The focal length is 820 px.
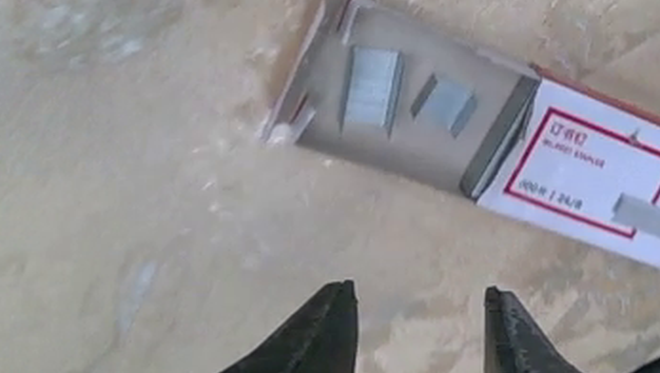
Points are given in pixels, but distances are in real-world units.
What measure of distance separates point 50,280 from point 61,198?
0.97 inches

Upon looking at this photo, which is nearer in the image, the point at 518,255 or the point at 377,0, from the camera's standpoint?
the point at 377,0

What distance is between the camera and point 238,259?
228mm

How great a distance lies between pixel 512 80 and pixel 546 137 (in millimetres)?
17

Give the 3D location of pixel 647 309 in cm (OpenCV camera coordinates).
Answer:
(10.2, 3.9, 25.0)

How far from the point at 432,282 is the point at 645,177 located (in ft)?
0.223

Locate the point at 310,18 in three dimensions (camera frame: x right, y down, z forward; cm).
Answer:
(-0.4, -4.0, 19.8)

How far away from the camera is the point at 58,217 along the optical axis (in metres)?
0.218

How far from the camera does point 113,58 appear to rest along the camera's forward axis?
20.0 centimetres

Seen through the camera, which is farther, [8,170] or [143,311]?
[143,311]

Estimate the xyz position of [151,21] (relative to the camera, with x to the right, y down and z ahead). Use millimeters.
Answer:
(-40, -38, 196)

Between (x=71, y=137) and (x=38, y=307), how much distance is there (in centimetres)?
5.1

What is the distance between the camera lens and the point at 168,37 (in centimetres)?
19.8

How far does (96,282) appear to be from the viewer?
22.8 cm

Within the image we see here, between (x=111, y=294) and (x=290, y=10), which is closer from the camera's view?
(x=290, y=10)

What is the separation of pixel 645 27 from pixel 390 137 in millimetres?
73

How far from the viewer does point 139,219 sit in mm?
220

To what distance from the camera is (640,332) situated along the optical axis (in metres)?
0.254

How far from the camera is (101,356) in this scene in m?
0.239

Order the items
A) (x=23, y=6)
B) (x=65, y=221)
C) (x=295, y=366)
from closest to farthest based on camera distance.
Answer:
(x=295, y=366) < (x=23, y=6) < (x=65, y=221)

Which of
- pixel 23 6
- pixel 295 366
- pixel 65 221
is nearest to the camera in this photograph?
pixel 295 366

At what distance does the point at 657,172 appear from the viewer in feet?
0.694
